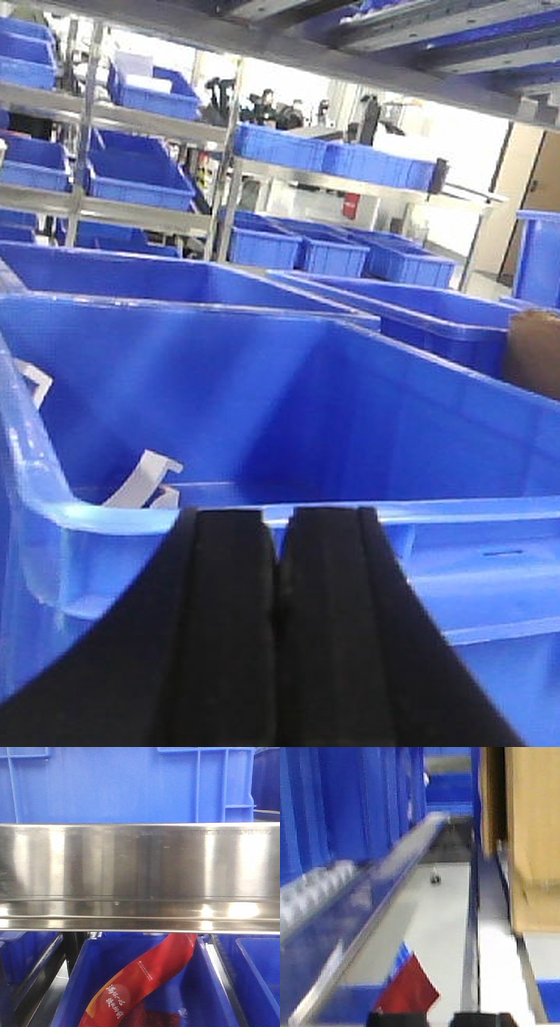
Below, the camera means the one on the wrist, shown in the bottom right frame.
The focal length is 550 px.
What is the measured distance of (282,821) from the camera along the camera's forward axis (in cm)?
49.3

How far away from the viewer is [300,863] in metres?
0.530

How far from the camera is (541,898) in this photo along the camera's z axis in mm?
328

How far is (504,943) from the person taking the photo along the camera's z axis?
33.5 centimetres

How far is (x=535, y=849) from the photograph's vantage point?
1.030 ft

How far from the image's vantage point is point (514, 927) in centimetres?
33.5

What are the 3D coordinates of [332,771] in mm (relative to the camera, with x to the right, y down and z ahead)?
(-100, -132, 635)

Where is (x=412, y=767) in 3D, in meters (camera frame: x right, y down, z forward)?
(-0.011, -0.180, 0.832)

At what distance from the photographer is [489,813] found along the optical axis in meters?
0.372

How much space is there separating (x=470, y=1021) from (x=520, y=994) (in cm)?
17.9

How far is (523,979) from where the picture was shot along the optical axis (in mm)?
290

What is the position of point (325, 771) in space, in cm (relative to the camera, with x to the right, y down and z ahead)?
(-10.8, -13.1, 63.1)

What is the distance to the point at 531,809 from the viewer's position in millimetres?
310
